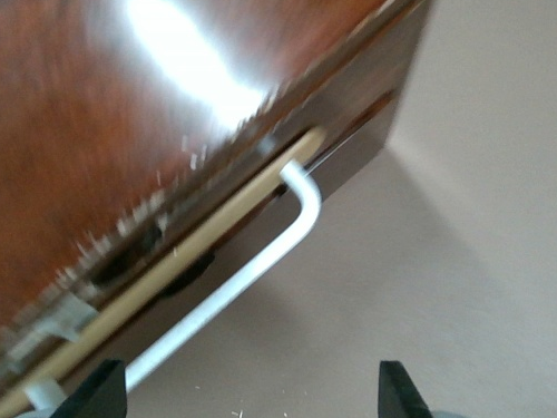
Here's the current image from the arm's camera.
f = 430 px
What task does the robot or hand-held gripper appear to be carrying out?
Possibly opening or closing a drawer
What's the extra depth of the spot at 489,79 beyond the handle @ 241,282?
It's 162 millimetres farther away.
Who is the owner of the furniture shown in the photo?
The photo does not show who owns the furniture, so I cannot tell.
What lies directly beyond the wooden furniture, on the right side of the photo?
A plain, light greyish surface lies next to the wooden furniture.
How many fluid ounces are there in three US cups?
There are 24 US fluid ounces in three US cups.
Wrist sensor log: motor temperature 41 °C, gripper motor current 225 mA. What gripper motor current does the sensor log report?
225 mA
